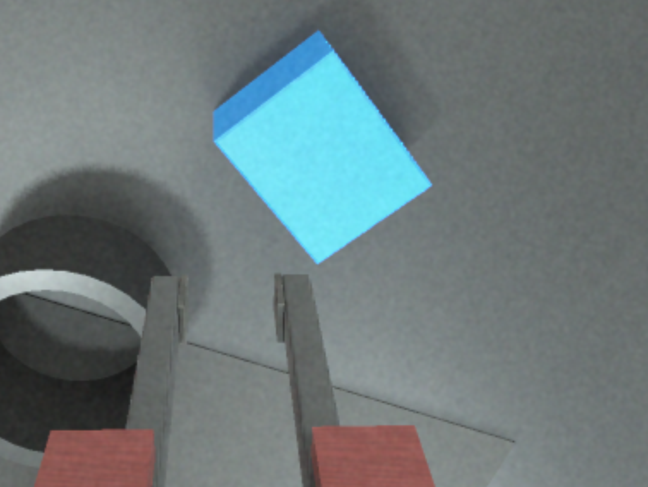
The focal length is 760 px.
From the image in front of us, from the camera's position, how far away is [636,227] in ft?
1.139

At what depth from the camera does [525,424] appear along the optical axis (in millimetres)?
390

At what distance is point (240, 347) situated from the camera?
0.349 metres

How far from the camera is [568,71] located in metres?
0.311

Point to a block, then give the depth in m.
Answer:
[318,150], 0.270 m

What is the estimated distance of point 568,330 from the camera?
1.205 ft

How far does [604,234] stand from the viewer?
347mm
